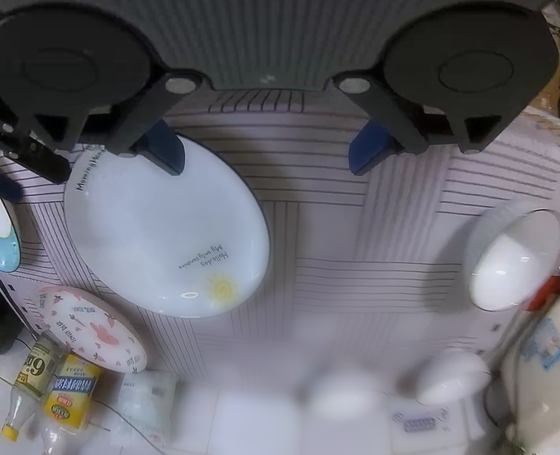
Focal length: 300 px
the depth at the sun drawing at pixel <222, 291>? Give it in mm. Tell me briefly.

Looks like 288 mm.

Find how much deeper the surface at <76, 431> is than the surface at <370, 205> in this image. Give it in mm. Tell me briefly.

About 71 mm.

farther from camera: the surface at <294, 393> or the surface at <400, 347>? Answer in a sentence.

The more distant is the surface at <294, 393>.

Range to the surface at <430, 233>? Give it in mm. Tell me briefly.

Depth: 261 mm.

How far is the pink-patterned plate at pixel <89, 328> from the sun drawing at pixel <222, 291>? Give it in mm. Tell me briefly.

Just about 280 mm.

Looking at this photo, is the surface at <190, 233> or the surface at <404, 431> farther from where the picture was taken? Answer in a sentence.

The surface at <404, 431> is deeper.

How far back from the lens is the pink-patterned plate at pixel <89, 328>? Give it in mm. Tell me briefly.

Roughly 384 mm.

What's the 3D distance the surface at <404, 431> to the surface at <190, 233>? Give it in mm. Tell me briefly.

About 461 mm.

